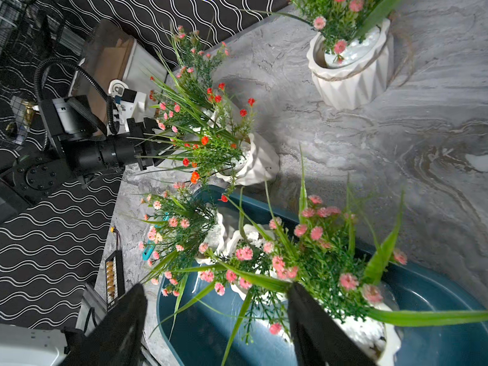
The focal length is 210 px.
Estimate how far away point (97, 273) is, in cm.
71.6
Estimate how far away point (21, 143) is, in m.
0.479
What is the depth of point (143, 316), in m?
0.093
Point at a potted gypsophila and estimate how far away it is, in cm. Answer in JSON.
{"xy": [217, 145], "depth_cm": 24.8}
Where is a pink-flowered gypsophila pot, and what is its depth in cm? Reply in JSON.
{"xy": [347, 93], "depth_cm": 26.4}
